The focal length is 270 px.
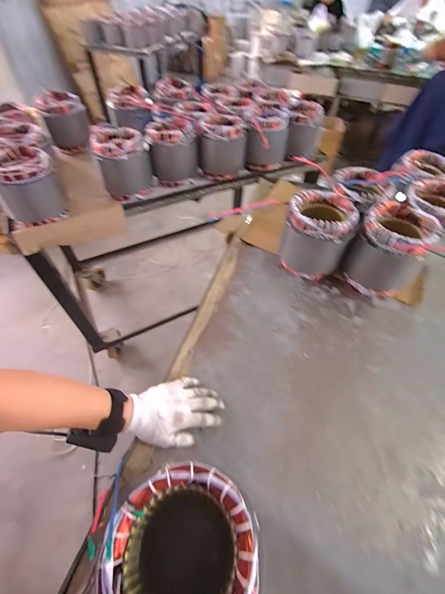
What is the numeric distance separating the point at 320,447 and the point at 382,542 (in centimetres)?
12.9

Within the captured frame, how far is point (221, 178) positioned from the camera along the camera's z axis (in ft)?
3.05

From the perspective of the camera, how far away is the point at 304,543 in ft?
1.21

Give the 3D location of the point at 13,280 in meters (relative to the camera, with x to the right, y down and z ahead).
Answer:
(-1.340, -0.107, 1.735)

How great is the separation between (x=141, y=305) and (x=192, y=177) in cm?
103.1

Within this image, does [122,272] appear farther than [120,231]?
No

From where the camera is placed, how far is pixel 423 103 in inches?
72.67

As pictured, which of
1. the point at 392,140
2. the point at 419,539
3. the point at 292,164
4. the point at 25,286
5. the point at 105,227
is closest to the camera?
the point at 419,539

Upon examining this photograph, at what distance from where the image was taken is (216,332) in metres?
0.57

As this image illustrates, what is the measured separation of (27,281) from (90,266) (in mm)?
463

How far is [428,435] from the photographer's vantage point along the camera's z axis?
1.515ft

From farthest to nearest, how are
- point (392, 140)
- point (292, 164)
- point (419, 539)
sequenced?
point (392, 140)
point (292, 164)
point (419, 539)

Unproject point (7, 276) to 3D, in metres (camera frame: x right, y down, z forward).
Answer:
(-1.379, -0.128, 1.735)

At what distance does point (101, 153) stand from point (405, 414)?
0.96m

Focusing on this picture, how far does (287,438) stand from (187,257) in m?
1.62

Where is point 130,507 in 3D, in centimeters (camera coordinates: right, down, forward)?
(-8.8, 20.0, 25.8)

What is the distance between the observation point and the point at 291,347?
55.0 cm

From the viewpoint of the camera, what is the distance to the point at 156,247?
1909 mm

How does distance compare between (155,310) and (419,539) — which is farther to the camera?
(155,310)

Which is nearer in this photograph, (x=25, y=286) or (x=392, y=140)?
(x=25, y=286)

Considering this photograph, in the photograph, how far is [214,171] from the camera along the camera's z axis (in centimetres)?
97.4

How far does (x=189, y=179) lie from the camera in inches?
36.63

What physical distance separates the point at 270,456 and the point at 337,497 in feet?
0.36
